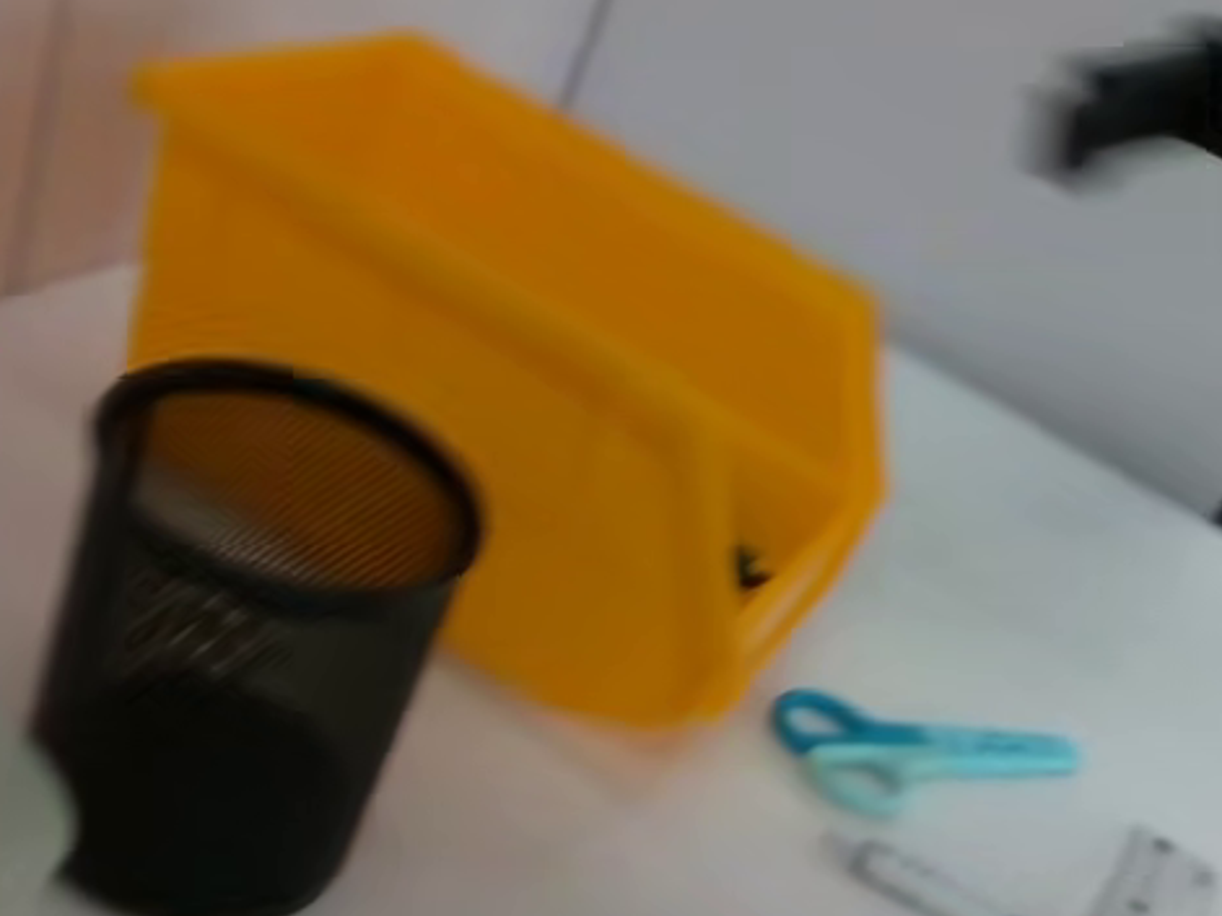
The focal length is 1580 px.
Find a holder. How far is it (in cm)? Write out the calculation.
Position in the image: (250, 634)
Edges: (61, 612), (417, 686)
Apparent span = sqrt((417 - 61)**2 + (686 - 612)**2) = 364 px
Real span ~ 7.4 cm
Distance from the camera = focal length * real span / apparent span = 1580 * 7.4 / 364 = 32.1 cm
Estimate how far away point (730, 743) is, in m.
0.478
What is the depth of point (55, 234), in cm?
53.2
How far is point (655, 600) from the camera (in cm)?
41.2
